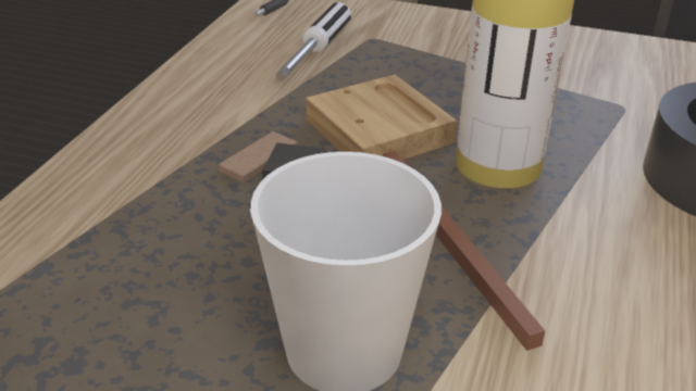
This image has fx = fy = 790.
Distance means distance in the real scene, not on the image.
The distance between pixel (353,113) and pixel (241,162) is 0.091 meters.
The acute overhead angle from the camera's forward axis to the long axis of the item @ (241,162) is 37 deg.
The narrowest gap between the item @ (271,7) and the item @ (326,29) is 0.057 meters.
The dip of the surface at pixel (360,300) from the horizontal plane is 82 deg.
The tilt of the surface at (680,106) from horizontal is 0 deg.
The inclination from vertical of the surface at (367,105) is 90 deg.
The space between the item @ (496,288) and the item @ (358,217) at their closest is 0.056 meters.
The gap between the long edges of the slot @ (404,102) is 0.018 meters.
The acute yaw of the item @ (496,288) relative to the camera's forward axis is 22 deg.
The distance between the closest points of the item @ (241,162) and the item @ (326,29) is 0.077 meters.
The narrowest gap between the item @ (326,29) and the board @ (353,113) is 0.052 meters.
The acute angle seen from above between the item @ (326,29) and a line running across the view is 70 deg.
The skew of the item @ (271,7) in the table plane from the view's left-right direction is 56 deg.
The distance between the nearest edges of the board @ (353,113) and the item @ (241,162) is 0.025 meters.
